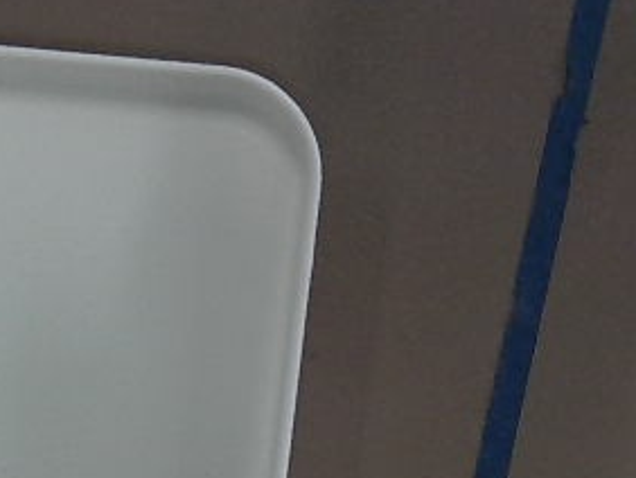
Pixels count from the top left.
What's the camera's distance to pixel (59, 10)? 13.3 inches
Give me the range from the camera to pixel (449, 210). 13.0 inches
Pixel (560, 59) is how far from the camera? 13.2 inches
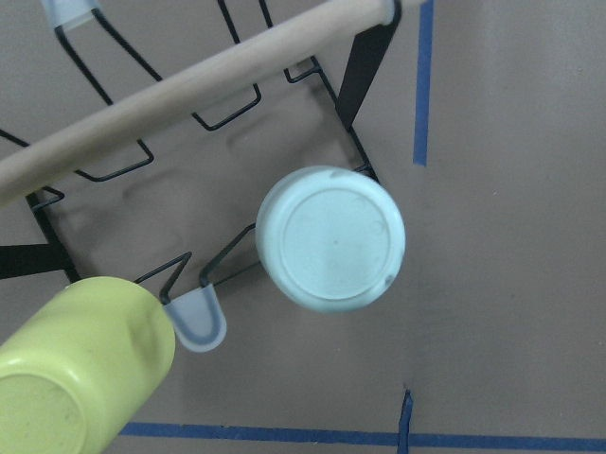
What's the camera's distance to pixel (106, 311)? 8.2 inches
Give me the range from the camera to pixel (108, 183). 12.8 inches
Pixel (122, 286) is how far from the camera? 9.4 inches
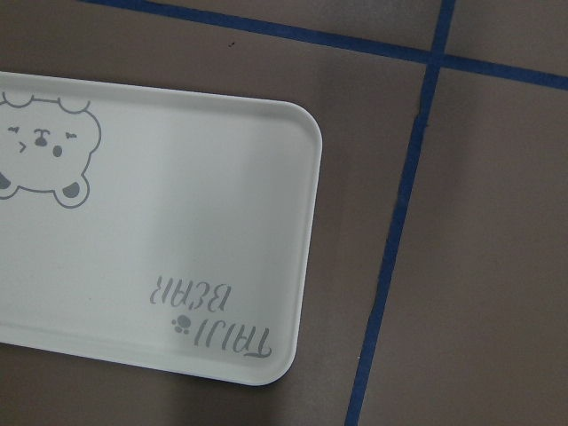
What's the camera's distance to pixel (524, 366)? 12.4 inches
Give me the range from the camera to pixel (199, 212). 13.1 inches
Pixel (468, 335) is how far from the camera? 12.6 inches
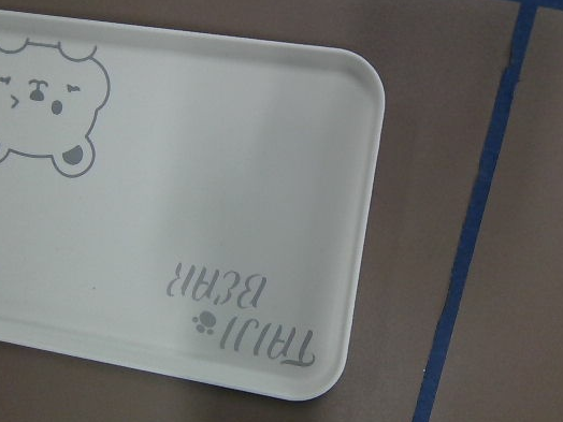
What's the camera's distance to pixel (153, 288)? 13.3 inches
Give me the range from the camera to pixel (52, 223). 13.6 inches
Pixel (543, 86) is how far from the camera? 11.6 inches
